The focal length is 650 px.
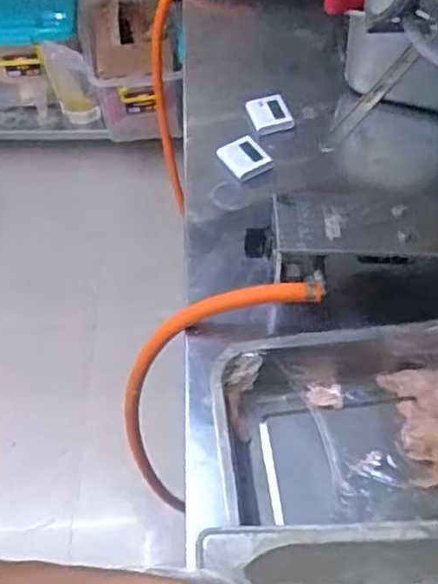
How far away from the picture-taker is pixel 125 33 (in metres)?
2.142

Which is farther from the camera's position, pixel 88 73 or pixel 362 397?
pixel 88 73

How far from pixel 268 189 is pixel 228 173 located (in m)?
0.059

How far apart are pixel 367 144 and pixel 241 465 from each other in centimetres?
49.7

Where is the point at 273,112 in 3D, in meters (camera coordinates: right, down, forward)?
(0.081, -0.262, 0.937)

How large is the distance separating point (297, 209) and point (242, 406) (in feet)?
0.739

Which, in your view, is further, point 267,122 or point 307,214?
point 267,122

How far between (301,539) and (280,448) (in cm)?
21.3

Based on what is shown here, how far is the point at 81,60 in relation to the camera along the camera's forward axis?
1851mm

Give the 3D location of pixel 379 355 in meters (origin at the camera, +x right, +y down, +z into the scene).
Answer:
(0.158, 0.061, 0.633)

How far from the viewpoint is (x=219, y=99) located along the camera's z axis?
96.2 cm

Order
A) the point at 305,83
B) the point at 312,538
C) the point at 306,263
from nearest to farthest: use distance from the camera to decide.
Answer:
the point at 312,538 → the point at 306,263 → the point at 305,83

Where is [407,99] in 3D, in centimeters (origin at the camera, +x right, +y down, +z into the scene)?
(26.0, -26.6, 88.2)

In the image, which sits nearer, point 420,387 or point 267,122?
point 420,387

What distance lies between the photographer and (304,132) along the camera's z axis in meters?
0.909

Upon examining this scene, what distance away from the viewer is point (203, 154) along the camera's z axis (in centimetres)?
88.9

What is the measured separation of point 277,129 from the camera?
2.984ft

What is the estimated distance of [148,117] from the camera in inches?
78.53

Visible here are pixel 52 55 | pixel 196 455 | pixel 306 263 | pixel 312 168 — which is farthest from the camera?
pixel 52 55

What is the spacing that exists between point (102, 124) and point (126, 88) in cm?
19.4

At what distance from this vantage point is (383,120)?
36.32 inches

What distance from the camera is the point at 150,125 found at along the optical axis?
200.6 cm

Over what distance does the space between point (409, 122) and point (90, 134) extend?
1390 mm
